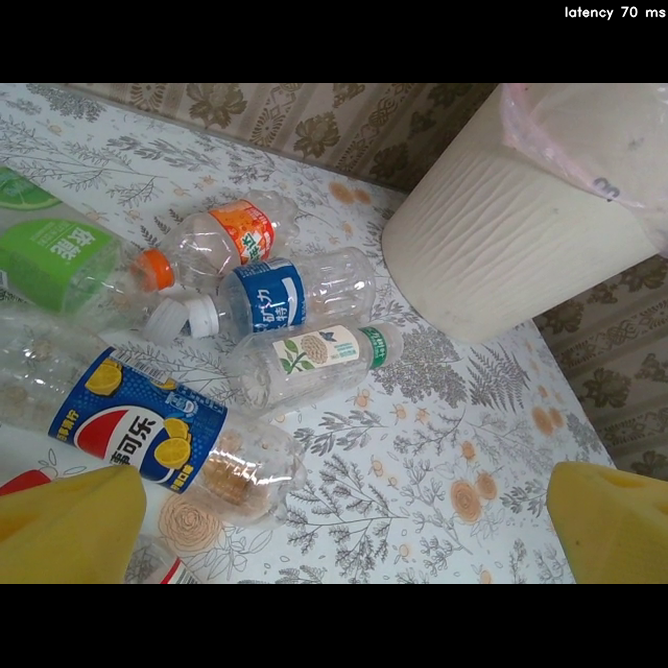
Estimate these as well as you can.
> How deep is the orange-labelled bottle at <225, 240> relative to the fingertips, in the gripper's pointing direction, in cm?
Roughly 25.3 centimetres.
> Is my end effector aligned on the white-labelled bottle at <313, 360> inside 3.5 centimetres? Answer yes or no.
No.
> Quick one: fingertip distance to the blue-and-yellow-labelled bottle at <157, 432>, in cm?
Roughly 15.7 centimetres.
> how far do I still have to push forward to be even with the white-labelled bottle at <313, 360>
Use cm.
Roughly 18.9 centimetres.
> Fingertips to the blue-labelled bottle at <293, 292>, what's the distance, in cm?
Roughly 23.7 centimetres.
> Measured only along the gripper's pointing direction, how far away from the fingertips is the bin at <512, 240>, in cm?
Roughly 33.2 centimetres.
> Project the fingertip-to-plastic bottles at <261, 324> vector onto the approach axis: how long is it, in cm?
Roughly 21.3 centimetres.
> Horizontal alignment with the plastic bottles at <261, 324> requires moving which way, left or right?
Left.
